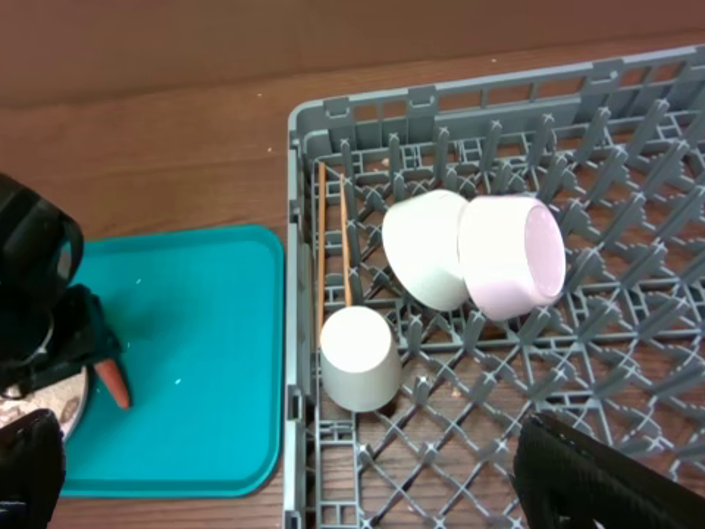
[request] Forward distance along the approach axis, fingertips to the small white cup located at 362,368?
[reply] 23.1 cm
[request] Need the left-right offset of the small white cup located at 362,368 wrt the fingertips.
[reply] 5.6 cm right
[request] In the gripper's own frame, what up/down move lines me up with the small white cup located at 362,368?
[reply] 15.7 cm down
